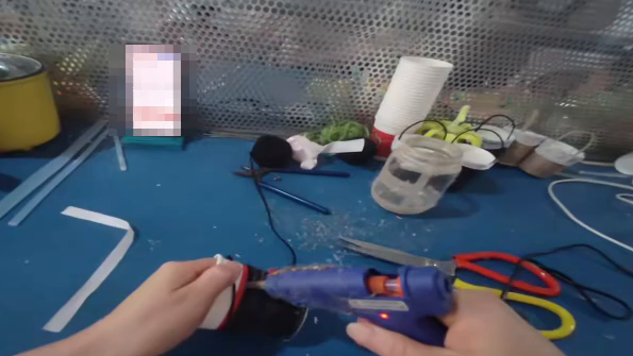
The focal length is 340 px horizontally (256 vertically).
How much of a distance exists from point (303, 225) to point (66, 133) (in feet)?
1.359

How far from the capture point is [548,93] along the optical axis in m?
0.875

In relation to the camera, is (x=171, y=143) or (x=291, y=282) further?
(x=171, y=143)

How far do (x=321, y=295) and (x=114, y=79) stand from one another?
1.735 ft

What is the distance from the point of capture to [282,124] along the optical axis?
62.3 centimetres

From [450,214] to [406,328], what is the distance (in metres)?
0.342

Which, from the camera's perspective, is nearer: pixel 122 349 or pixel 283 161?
pixel 122 349

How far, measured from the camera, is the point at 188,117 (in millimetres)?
558

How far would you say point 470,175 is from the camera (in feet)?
2.002

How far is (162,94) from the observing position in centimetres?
49.0

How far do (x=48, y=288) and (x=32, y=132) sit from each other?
0.972ft

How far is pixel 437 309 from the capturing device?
0.507 feet

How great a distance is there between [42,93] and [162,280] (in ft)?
1.357

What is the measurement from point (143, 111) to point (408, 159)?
15.17 inches

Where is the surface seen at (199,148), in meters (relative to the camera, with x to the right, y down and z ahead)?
(-0.188, -0.062, 0.532)

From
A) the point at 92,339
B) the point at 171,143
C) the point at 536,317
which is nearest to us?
the point at 92,339

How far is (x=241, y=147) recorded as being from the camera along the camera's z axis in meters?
0.563

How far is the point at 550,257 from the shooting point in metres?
0.422

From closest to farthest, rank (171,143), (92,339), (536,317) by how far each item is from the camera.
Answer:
(92,339)
(536,317)
(171,143)

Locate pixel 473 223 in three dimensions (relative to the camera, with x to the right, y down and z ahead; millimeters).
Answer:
(202, 80, 473)

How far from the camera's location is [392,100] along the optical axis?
0.542 meters

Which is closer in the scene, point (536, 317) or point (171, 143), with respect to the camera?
point (536, 317)

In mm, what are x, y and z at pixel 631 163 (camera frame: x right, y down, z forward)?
(591, -33, 739)
